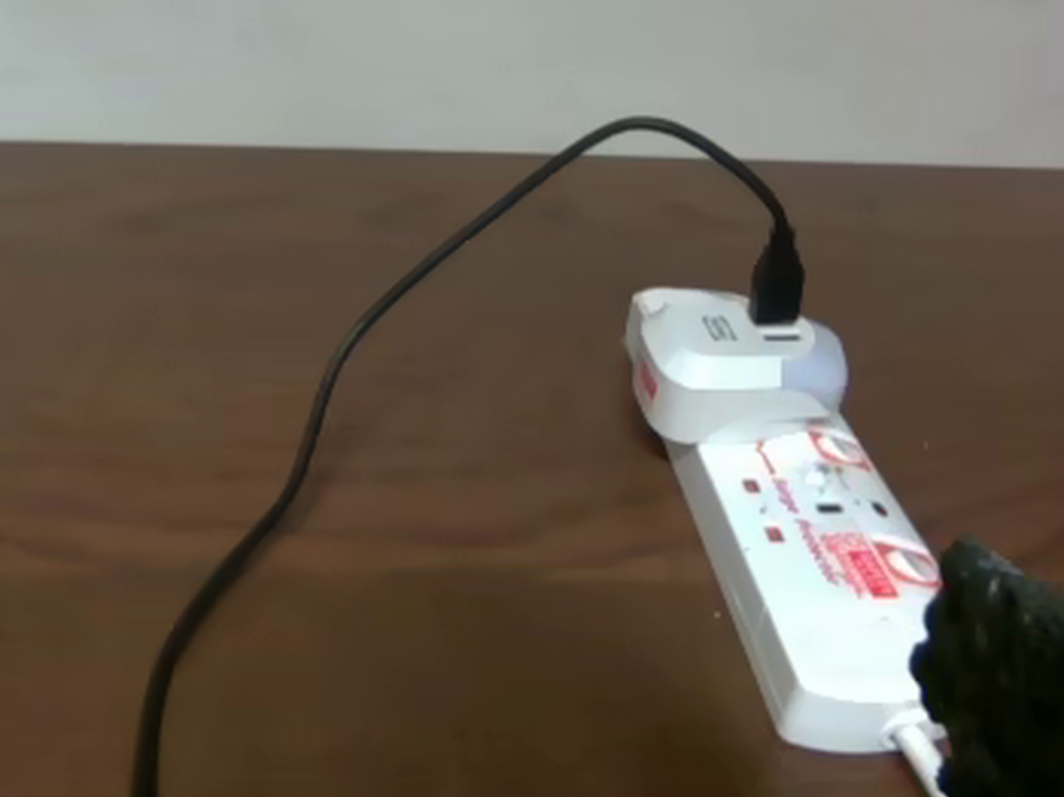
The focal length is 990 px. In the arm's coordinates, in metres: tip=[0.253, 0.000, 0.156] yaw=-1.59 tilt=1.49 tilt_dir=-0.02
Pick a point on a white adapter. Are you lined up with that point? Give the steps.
White adapter: pixel (722, 348)
Going straight down, the gripper lands: below the picture
Error right in the picture ≈ 0.111 m
Error up in the picture ≈ 0.226 m
Picture right, in the arm's axes = (cos(yaw), sin(yaw)) = (cos(-1.59), sin(-1.59)) = (-0.019, -1.000)
Picture up, in the arm's axes = (-sin(yaw), cos(yaw)) = (1.000, -0.019)
Move = error right × picture right + error up × picture up = 0.111 × (-0.019, -1.000) + 0.226 × (1.000, -0.019) = (0.224, -0.115) m
Goal = tip + move = (0.253, 0.000) + (0.224, -0.115) = (0.477, -0.115) m
Length of the move = √(0.224² + (-0.115)²) = 0.252 m
Lined up (within 0.02 m)? 0.252 ≥ 0.02, so no
